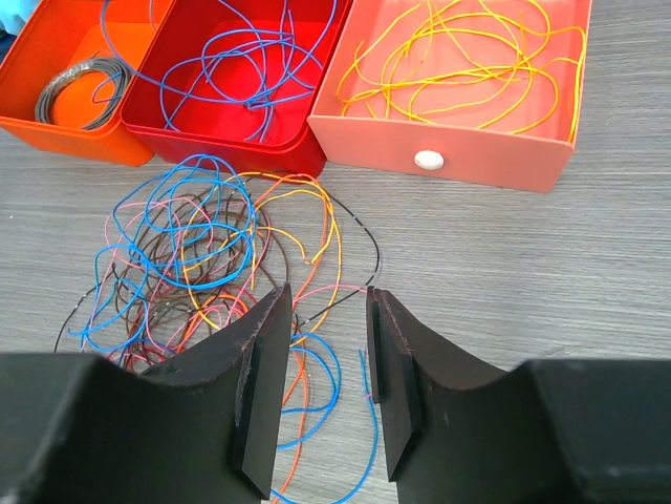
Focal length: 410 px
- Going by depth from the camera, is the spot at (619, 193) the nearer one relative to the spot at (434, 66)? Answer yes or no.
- Yes.
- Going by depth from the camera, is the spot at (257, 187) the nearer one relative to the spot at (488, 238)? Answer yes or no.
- No.
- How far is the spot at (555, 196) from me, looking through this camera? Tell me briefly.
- Estimated at 0.309 meters.
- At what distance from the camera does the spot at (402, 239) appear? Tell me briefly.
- The camera is 0.327 meters from the spot at (402, 239).
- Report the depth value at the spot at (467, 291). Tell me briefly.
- About 0.302 meters from the camera.
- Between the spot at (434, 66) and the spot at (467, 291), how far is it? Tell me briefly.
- Approximately 0.209 meters.
